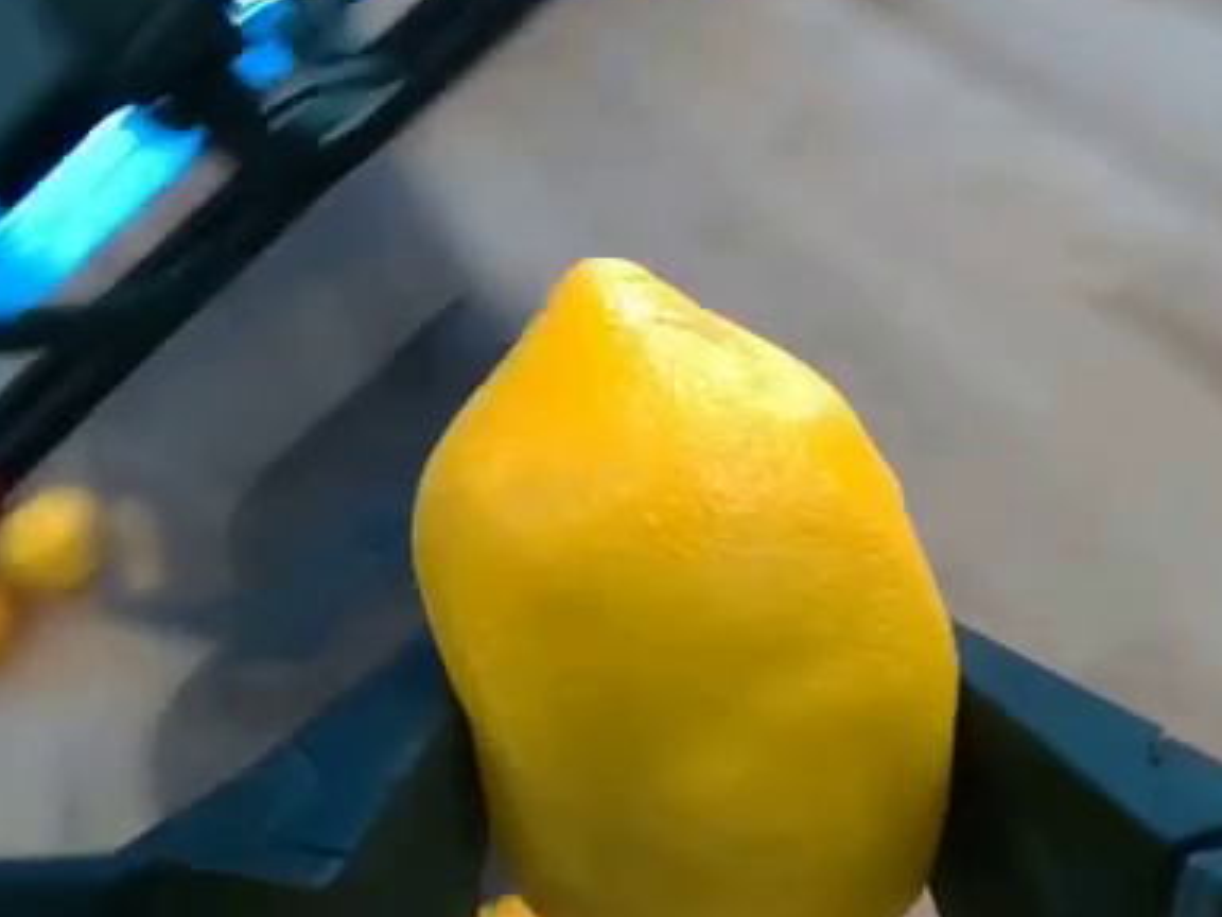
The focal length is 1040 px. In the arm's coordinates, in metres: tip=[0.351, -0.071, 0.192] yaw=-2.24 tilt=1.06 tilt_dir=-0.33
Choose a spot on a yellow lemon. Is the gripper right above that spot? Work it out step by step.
Yellow lemon: pixel (685, 632)
Spot straight below the gripper: (719, 653)
Error right in the picture ≈ 0.010 m (measured in the arm's xy plane; from this camera angle, the point appears left of the landing spot)
Error up in the picture ≈ -0.011 m (measured in the arm's xy plane; from this camera angle, the point appears above the landing spot)
Picture right, in the arm's axes = (cos(yaw), sin(yaw)) = (cos(-2.24), sin(-2.24)) = (-0.620, -0.784)
Picture up, in the arm's axes = (-sin(yaw), cos(yaw)) = (0.784, -0.620)
Move = error right × picture right + error up × picture up = 0.010 × (-0.620, -0.784) + (-0.011) × (0.784, -0.620) = (-0.015, -0.001) m
New position = tip + move = (0.351, -0.071) + (-0.015, -0.001) = (0.336, -0.072) m
Length of the move = √((-0.015)² + (-0.001)²) = 0.015 m
Lined up (within 0.02 m)? 0.015 < 0.02, so yes
